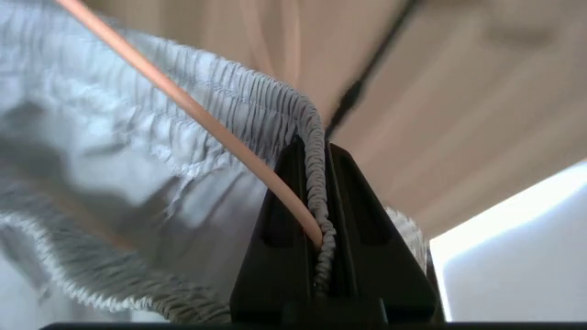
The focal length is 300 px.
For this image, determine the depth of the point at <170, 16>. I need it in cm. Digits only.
58.2

